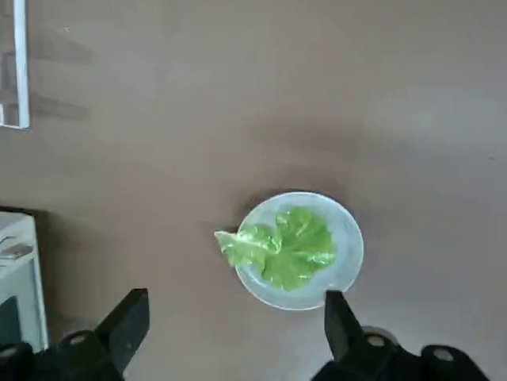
Operator: How far is the plate seen at 346,247 laterally from where the fingertips are? Use a full sentence.
Robot: The left-right offset of the plate seen at 346,247 with respect to the end effector is 5.3 in to the right.
Operator: How far do the arm's fingertips sit from the lettuce seen at 280,245? Use a full sentence.
Robot: Measured at the fingertips, my distance to the lettuce seen at 280,245 is 11.5 in.
Operator: How much does the wrist need to advance for the fingertips to be even with the plate seen at 346,247? Use a full sentence.
Robot: Measured along the approach axis, the fingertips are short of the plate seen at 346,247 by 11.1 in.
